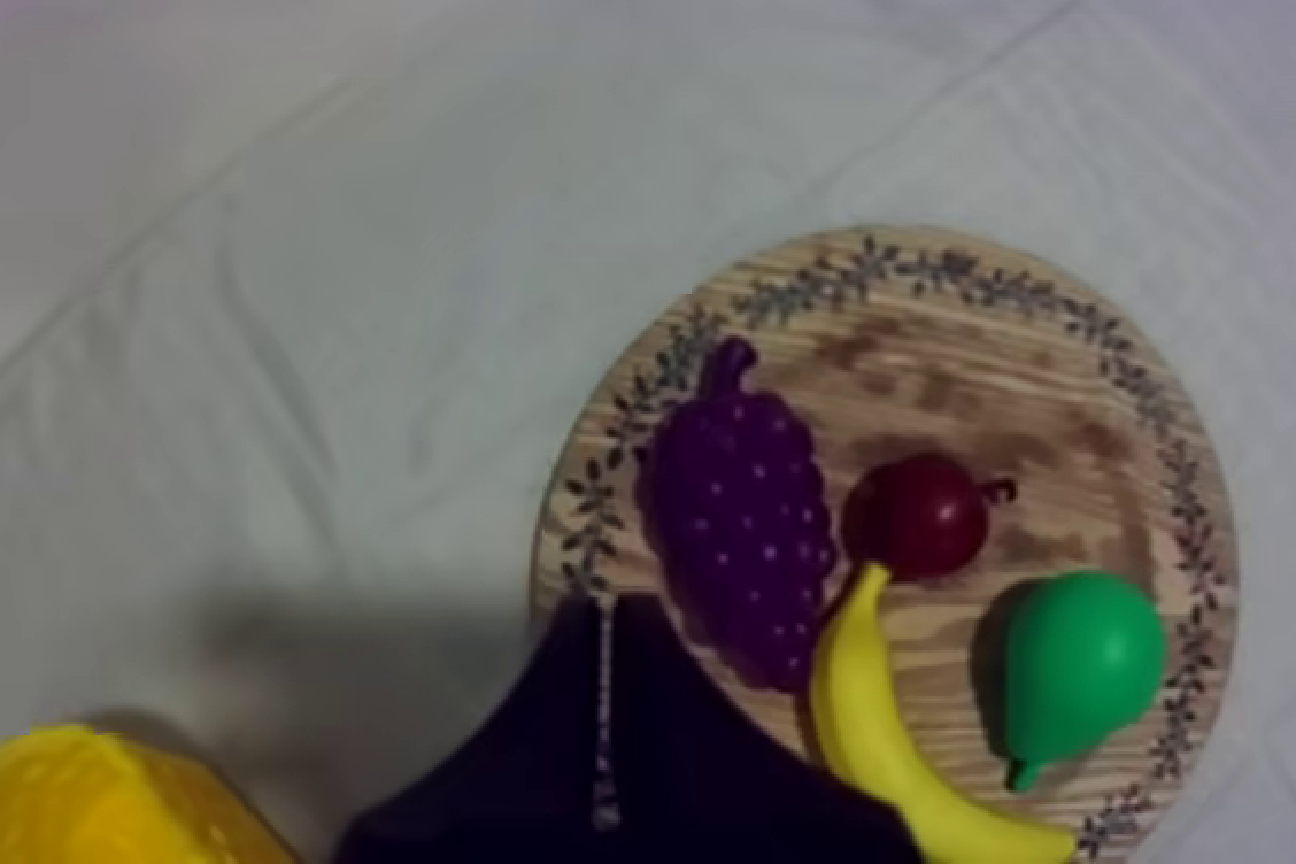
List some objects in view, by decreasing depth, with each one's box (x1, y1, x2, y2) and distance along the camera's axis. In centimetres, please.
1. round wooden plate: [533, 227, 1236, 859], 37.8 cm
2. red toy cherry: [843, 453, 1016, 579], 32.6 cm
3. purple toy grapes: [648, 338, 839, 692], 32.4 cm
4. yellow toy banana: [811, 563, 1075, 864], 31.8 cm
5. green toy pear: [1004, 572, 1167, 793], 29.2 cm

